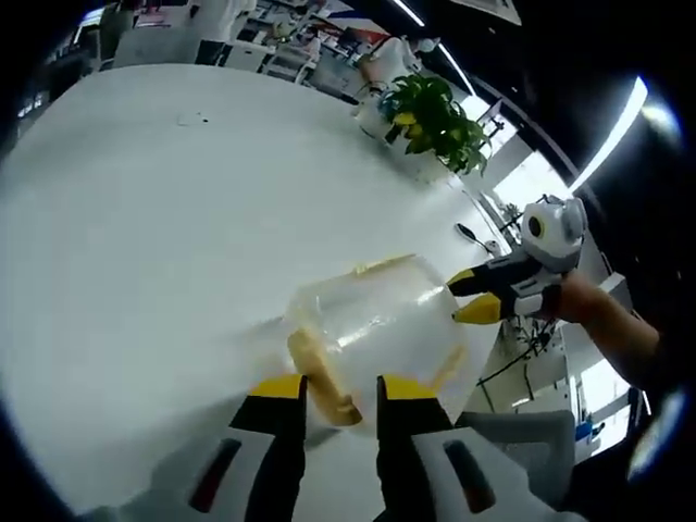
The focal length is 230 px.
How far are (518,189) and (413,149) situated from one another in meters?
4.540

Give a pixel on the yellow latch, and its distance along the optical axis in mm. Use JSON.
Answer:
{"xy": [321, 377], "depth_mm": 112}

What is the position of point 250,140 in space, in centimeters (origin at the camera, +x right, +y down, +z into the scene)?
(-16.1, -21.8, 32.6)

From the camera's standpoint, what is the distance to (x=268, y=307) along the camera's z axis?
198 millimetres

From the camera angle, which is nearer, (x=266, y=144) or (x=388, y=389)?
(x=388, y=389)

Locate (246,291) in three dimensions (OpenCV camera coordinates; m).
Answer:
(-0.089, 0.021, 0.194)

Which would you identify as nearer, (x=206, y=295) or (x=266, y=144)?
(x=206, y=295)

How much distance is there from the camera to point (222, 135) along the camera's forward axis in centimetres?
29.5

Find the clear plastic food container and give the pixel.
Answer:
(375, 332)

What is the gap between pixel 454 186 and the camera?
3.699 feet

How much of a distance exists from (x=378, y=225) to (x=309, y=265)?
178 mm

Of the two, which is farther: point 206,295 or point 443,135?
point 443,135

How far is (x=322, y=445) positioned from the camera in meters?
0.150

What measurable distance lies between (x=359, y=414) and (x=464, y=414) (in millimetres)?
279

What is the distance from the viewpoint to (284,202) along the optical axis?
11.26 inches

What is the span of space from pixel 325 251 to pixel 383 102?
70.2 centimetres

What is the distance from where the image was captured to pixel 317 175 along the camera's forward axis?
1.210ft

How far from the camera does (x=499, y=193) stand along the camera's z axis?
375.9cm

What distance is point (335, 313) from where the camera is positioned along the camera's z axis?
133 millimetres

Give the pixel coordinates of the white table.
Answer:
(141, 218)
